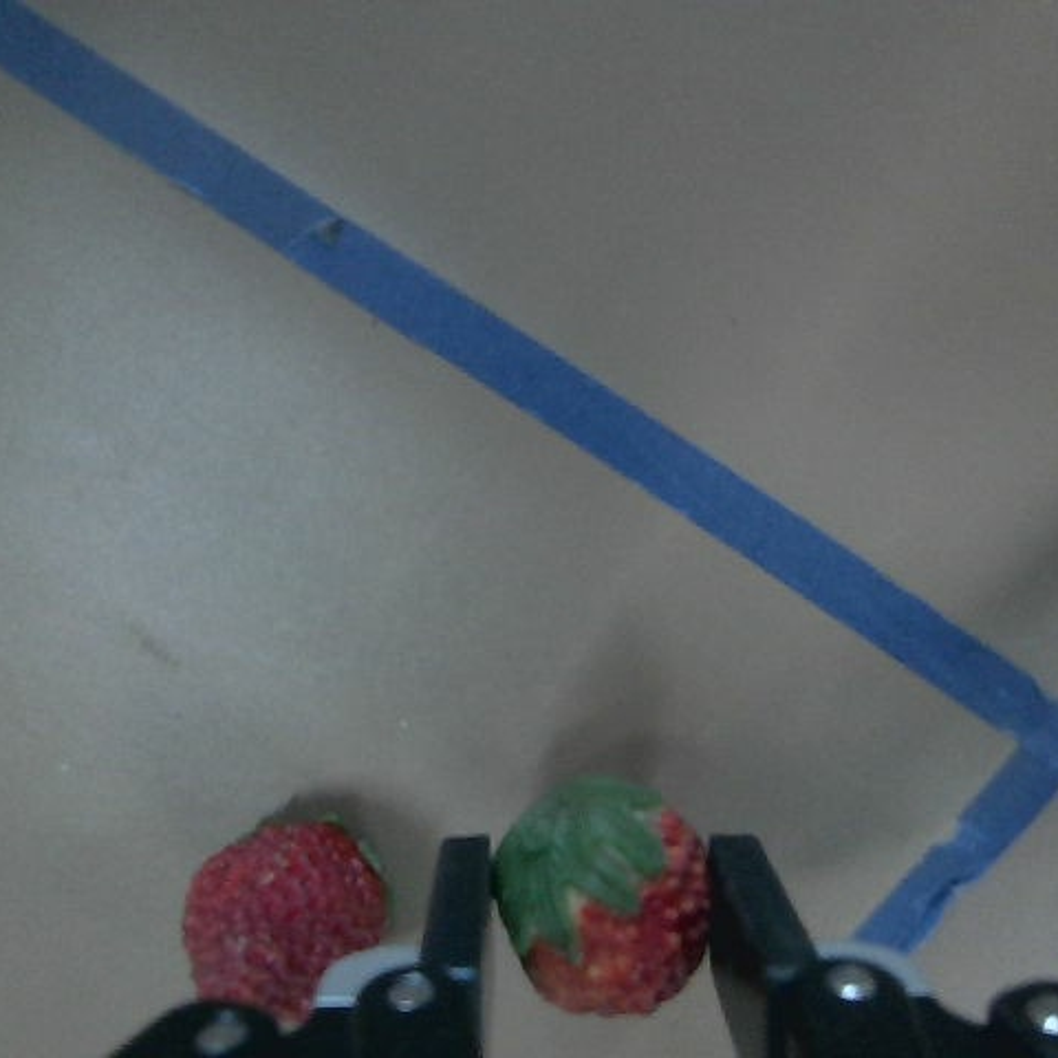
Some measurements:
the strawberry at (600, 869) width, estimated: 2.9 centimeters
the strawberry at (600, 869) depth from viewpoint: 13.5 centimeters
